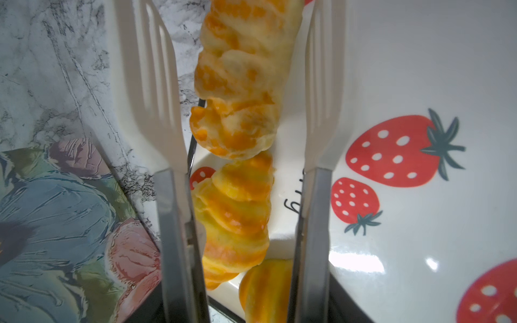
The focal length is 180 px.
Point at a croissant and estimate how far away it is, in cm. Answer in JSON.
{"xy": [248, 29], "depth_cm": 9.5}
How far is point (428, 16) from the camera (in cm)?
10.7
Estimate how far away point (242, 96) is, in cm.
10.6
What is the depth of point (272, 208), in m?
0.161
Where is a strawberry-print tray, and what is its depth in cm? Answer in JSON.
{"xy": [422, 257], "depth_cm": 12.9}
